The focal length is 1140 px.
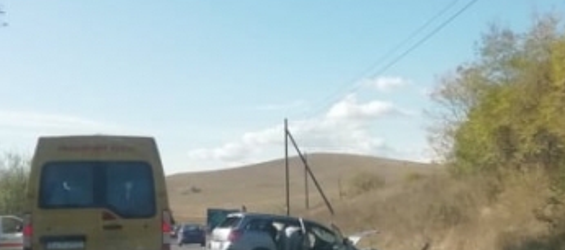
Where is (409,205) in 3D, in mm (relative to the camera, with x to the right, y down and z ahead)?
(4896, 3100, 44097)

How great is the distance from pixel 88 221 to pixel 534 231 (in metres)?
10.7

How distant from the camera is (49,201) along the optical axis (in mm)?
17869

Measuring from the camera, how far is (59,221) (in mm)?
17845

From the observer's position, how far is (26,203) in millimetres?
18056

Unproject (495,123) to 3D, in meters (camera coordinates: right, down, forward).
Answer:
(6.05, -0.04, 32.16)

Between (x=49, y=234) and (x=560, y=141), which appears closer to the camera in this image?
(x=49, y=234)

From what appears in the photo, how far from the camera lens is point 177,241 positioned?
231 feet

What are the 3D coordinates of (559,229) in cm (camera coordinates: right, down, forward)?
(551, 209, 2249)

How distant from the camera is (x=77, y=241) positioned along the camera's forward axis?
1786cm

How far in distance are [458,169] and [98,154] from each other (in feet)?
80.9

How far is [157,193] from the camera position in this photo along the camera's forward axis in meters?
18.0

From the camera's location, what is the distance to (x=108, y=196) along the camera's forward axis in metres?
17.9

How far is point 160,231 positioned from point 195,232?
50170 mm

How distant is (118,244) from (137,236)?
1.06ft

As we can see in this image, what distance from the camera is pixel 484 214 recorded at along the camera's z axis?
101ft

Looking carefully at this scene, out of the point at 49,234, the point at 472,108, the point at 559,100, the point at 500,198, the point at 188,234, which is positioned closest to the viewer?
the point at 49,234

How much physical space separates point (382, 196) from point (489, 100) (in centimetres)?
2928

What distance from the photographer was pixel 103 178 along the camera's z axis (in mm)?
17993

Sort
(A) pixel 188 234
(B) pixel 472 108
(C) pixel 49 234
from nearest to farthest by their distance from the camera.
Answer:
(C) pixel 49 234 < (B) pixel 472 108 < (A) pixel 188 234

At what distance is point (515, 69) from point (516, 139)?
2985mm

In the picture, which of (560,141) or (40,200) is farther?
(560,141)

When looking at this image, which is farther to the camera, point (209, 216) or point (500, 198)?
point (209, 216)
